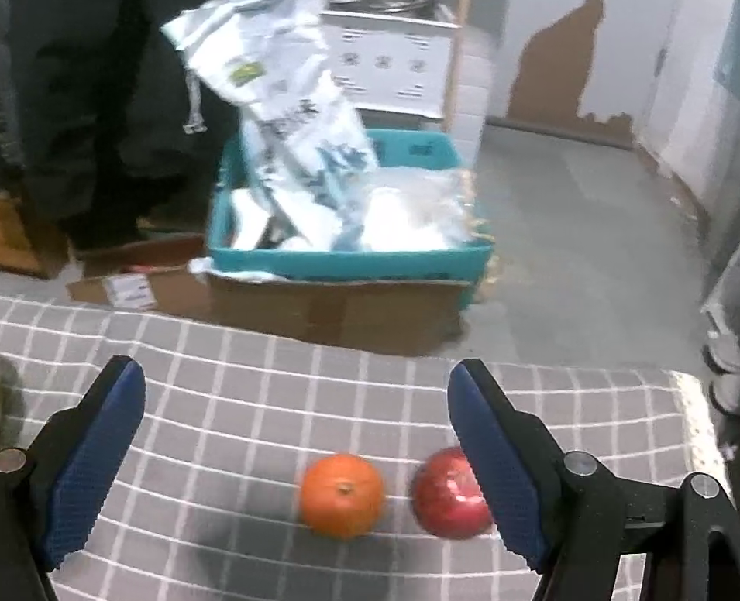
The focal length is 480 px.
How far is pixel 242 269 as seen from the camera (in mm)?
554

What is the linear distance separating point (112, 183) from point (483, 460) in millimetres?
767

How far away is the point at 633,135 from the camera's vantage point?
163.4cm

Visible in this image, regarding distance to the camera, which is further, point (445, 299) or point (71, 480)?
point (445, 299)

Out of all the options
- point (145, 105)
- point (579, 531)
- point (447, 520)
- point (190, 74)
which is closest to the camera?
point (579, 531)

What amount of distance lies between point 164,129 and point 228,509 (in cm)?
52.6

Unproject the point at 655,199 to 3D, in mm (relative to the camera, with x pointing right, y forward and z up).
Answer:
(1019, 1445, 314)

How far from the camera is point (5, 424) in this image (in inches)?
12.82

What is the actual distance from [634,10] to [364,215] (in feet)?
4.801

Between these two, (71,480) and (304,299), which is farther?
(304,299)

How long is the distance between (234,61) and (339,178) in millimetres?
203

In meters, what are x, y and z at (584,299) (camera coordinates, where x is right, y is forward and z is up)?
(0.521, 1.077, -0.009)

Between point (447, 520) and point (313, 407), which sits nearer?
point (447, 520)

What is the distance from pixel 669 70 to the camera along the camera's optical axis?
1373 millimetres

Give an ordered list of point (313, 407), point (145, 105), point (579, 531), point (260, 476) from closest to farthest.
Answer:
point (579, 531), point (260, 476), point (313, 407), point (145, 105)

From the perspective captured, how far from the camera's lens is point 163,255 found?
82.4 centimetres

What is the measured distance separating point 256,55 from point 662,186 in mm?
1608

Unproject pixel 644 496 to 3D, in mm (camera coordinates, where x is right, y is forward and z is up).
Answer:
(53, 75, -39)

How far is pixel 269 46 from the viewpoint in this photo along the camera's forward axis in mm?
529

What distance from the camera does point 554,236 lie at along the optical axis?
122.8cm

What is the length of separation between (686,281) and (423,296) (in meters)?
1.016

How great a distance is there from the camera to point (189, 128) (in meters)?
0.520

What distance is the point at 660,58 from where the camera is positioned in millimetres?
1389
